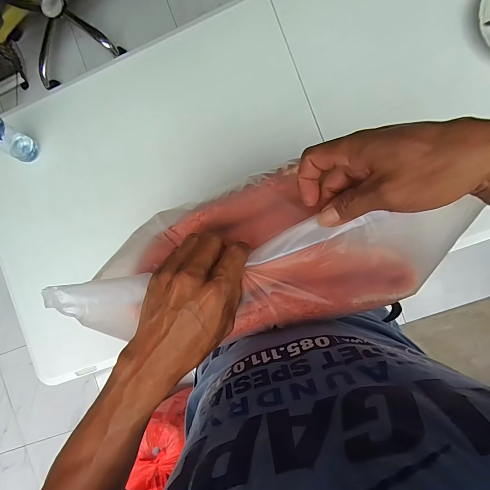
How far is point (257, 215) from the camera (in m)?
0.282
